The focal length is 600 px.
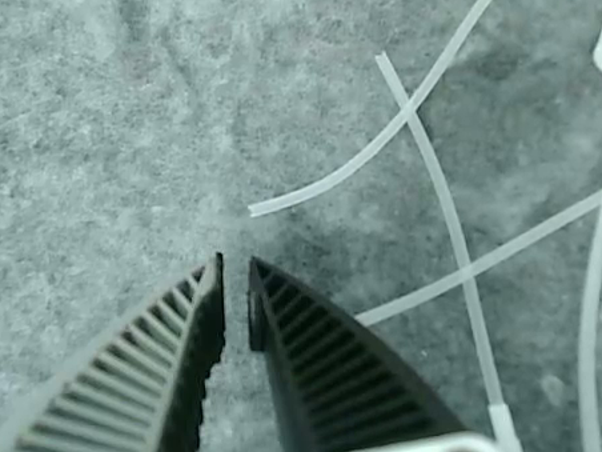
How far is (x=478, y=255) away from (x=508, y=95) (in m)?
0.04

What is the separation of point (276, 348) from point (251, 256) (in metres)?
0.05

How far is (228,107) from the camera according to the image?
0.16 meters

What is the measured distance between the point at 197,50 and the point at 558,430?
0.13 meters

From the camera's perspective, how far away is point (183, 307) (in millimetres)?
117

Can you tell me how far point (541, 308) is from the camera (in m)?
0.15

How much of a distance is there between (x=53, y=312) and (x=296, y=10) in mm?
102

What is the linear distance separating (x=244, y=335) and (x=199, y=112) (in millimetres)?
59

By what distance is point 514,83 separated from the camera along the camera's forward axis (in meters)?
0.16

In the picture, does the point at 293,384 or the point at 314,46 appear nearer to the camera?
the point at 293,384

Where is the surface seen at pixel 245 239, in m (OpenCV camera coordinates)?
(-0.014, 0.003, 0.154)

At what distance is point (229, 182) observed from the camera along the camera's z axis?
15.7cm

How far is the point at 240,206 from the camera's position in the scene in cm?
15.6

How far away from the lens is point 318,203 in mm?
154

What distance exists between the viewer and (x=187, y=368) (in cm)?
10.3

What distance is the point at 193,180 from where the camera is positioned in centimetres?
15.6

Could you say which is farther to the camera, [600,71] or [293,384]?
[600,71]

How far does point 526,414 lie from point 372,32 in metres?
0.10

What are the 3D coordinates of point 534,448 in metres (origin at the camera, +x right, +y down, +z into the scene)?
(0.055, 0.053, 0.146)

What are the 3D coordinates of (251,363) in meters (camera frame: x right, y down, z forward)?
(-0.012, 0.034, 0.150)
